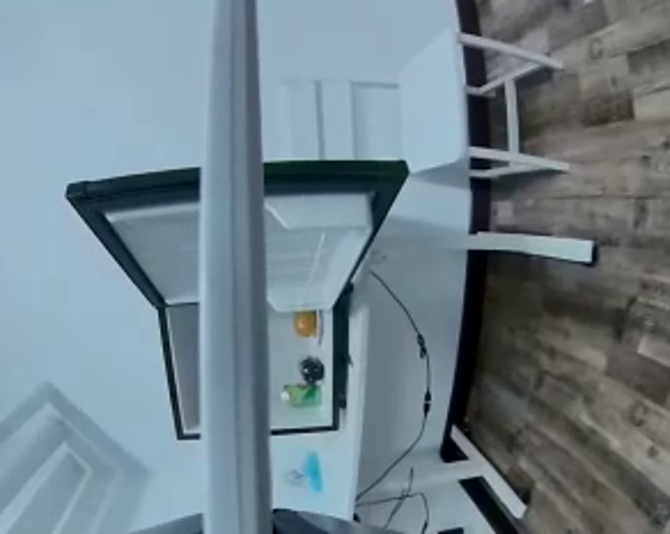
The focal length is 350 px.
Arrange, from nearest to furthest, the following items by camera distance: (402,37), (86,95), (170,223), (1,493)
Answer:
(170,223) < (1,493) < (86,95) < (402,37)

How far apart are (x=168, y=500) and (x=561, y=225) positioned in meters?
1.871

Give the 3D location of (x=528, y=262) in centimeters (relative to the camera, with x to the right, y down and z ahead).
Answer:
(71.7, -3.7, 125.8)

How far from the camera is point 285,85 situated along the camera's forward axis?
4.193 feet

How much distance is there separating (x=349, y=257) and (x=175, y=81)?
44.50 inches

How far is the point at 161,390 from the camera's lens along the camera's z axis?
4.171 feet

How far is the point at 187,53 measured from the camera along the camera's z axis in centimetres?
121.0

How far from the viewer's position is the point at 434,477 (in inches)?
47.28

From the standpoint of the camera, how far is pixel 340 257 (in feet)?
2.015

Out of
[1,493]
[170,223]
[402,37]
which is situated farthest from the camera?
[402,37]

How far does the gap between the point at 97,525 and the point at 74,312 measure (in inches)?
36.95

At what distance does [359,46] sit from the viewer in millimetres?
1333

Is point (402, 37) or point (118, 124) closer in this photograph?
point (118, 124)

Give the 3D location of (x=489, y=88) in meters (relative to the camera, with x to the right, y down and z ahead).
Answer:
(0.626, -0.723, 1.349)

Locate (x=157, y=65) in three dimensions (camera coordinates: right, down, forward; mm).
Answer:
(-644, -822, 1189)

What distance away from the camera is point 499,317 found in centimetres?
139.9

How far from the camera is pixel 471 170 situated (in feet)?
4.658

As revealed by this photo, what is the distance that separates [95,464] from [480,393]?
188.8 cm

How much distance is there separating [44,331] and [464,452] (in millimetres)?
1953

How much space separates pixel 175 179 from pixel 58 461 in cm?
164.9

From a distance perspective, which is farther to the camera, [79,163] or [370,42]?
[370,42]

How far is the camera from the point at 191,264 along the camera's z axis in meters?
0.602

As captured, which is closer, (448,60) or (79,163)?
(448,60)
